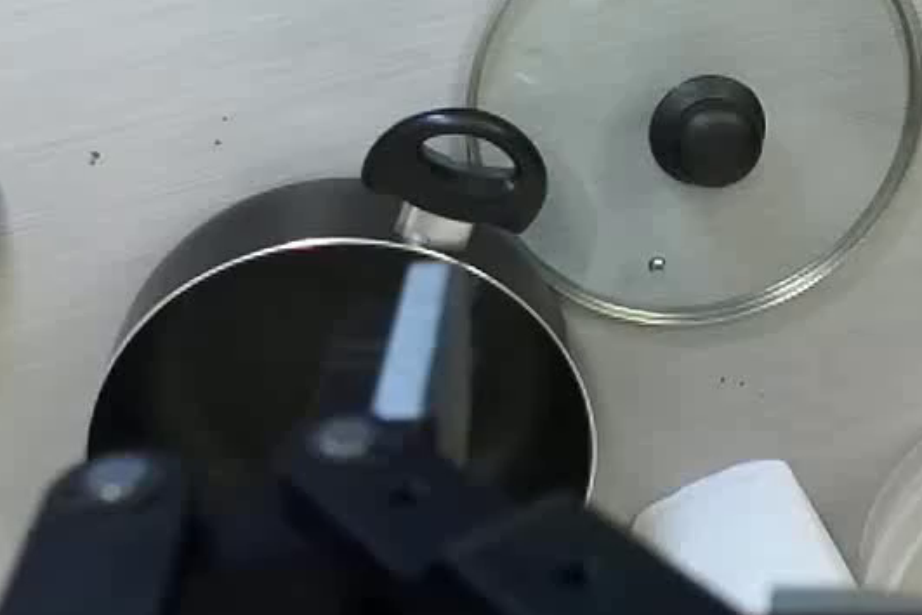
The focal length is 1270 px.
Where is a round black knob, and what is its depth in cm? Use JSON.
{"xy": [704, 129], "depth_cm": 65.5}
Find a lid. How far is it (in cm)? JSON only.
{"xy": [704, 42], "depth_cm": 67.1}
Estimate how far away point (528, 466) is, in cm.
69.2
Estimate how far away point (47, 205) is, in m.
0.670
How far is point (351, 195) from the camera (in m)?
0.647
